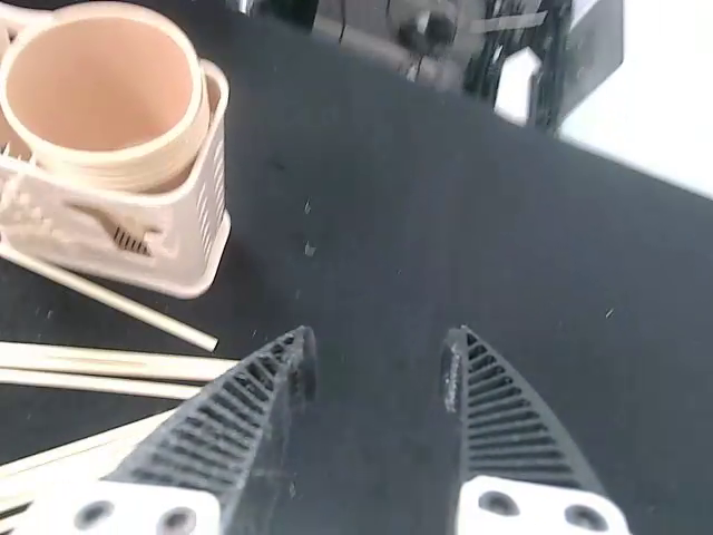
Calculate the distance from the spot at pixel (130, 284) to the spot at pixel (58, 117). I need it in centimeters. approx. 13.8 centimetres
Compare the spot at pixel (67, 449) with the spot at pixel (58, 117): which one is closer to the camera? the spot at pixel (58, 117)
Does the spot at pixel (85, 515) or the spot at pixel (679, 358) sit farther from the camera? the spot at pixel (679, 358)
